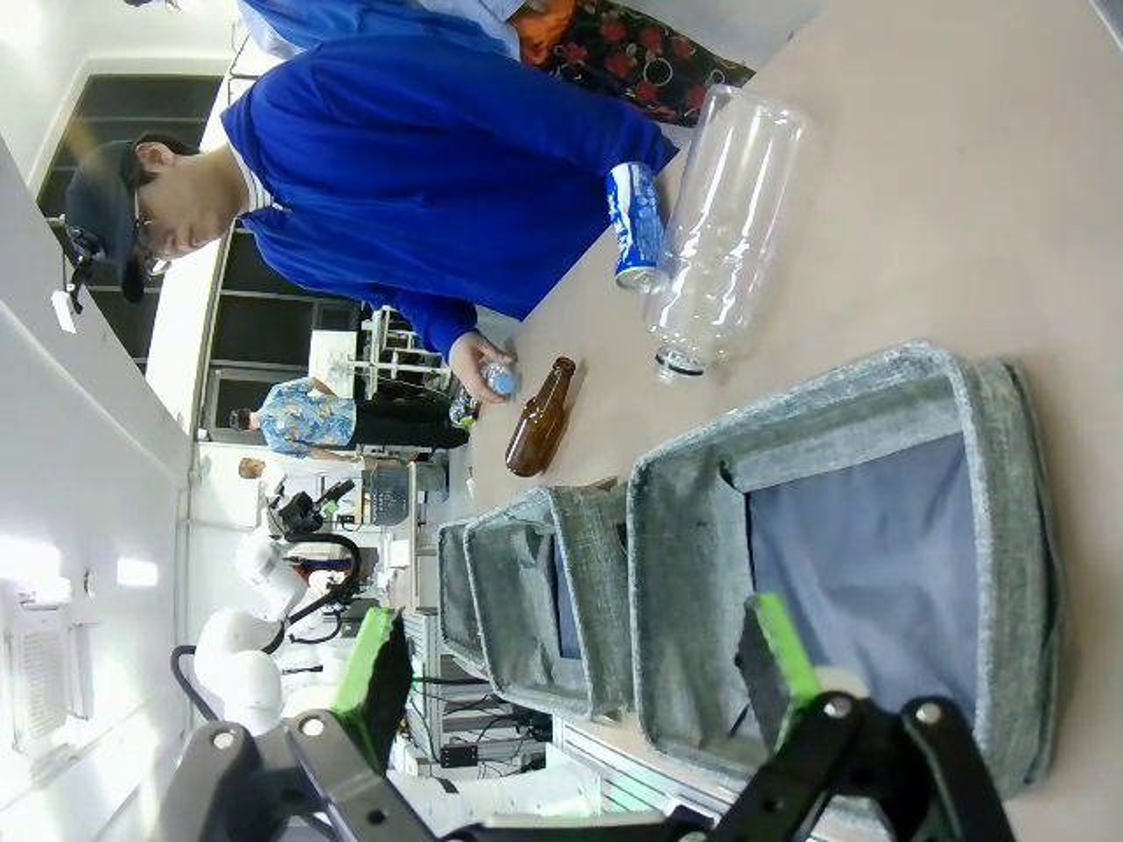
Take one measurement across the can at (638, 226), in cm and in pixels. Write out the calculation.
Real size ≈ 5.2 cm
Edges: (612, 229), (665, 223)
Apparent size = √((665 − 612)² + (229 − 223)²) = 53 px
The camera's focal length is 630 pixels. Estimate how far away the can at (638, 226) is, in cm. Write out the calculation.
Depth = focal length × real size / apparent size = 630 × 5.2 / 53 = 61.8 cm
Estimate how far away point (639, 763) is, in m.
0.837
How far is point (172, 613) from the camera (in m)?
4.334
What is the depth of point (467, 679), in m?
2.304
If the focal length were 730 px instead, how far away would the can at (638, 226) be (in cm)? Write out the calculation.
Depth = focal length × real size / apparent size = 730 × 5.2 / 53 = 71.6 cm
